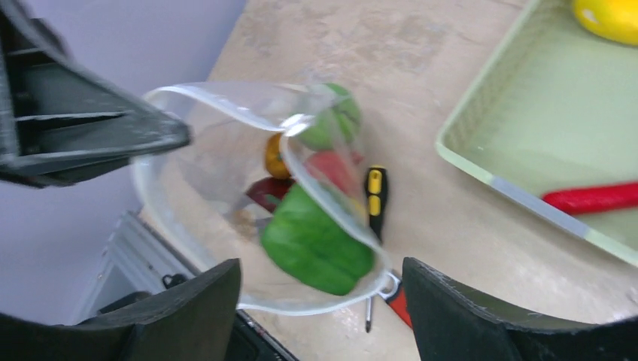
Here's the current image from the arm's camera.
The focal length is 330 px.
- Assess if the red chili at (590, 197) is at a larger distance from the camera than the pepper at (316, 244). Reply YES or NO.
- YES
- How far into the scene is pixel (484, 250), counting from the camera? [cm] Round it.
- about 36 cm
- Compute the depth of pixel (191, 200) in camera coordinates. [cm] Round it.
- about 22 cm
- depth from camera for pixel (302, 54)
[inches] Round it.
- about 21 in
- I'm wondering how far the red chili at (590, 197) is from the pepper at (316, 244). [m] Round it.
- about 0.27 m
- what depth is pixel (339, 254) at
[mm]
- about 225 mm
